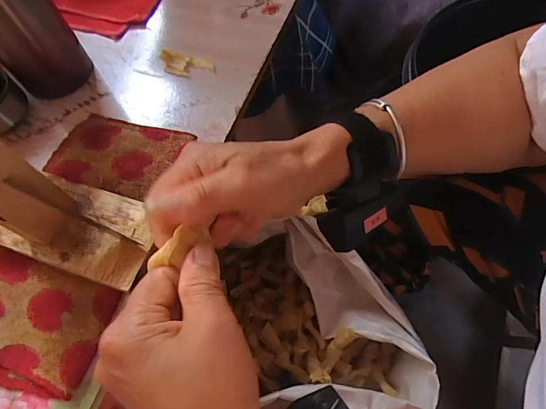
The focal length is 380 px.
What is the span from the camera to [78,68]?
39.9 centimetres

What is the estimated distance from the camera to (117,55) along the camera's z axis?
1.373 ft

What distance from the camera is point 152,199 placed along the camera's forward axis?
21.0 cm

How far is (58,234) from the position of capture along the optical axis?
0.305m

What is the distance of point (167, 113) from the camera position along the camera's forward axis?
37.9 cm

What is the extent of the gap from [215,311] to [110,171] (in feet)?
0.697

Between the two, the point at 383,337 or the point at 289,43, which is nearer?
the point at 383,337

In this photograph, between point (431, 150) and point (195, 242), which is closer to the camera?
point (195, 242)

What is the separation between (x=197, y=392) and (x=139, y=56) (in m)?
0.364

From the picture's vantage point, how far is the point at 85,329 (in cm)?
28.7

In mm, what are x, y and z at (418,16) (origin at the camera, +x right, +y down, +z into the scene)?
(259, -334, 675)

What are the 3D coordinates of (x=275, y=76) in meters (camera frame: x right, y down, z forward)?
(0.003, -0.186, 0.551)

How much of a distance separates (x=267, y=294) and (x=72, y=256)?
27.4 cm

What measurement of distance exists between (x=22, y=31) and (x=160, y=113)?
0.135m

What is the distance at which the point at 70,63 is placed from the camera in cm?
39.1

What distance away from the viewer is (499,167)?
1.029 ft

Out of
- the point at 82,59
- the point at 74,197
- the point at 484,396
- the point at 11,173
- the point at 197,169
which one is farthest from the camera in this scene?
the point at 484,396

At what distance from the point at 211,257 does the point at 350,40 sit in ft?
1.988

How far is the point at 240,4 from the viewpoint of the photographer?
44.1 centimetres

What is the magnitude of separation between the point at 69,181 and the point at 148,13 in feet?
0.738

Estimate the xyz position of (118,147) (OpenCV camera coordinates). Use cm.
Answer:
(-14.6, -5.4, 35.9)

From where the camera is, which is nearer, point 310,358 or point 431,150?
point 431,150

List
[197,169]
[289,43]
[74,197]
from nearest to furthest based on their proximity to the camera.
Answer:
[197,169], [74,197], [289,43]
